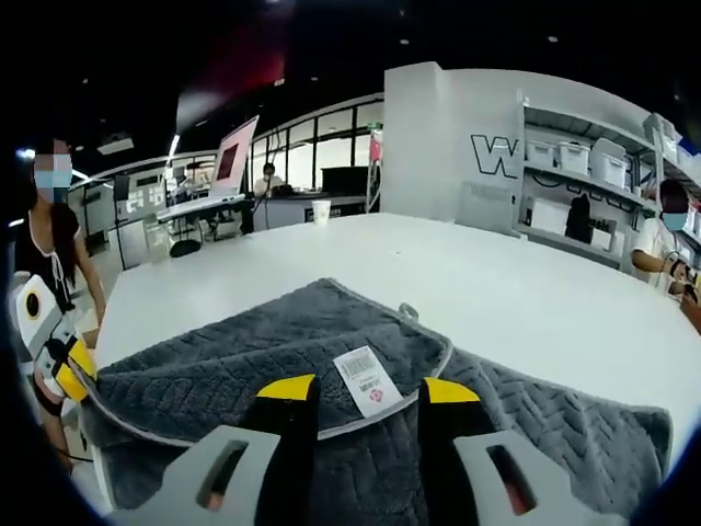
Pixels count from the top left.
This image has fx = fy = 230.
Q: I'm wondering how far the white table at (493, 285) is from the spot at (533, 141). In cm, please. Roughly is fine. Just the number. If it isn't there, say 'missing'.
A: 200
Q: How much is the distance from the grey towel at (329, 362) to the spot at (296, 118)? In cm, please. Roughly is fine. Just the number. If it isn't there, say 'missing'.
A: 545
